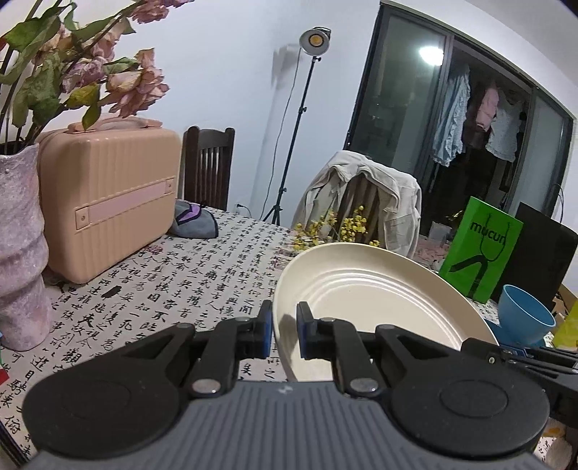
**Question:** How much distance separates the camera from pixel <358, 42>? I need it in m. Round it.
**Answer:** 1.6 m

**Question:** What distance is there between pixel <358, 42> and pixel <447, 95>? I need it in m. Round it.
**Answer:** 1.3 m

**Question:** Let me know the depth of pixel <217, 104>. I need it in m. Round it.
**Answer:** 1.0 m

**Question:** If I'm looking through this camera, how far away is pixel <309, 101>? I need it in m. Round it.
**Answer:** 1.7 m

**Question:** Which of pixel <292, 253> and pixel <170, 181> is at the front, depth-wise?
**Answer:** pixel <170, 181>

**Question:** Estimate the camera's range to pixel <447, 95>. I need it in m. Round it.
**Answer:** 2.2 m

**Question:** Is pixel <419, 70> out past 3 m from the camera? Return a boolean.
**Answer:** false

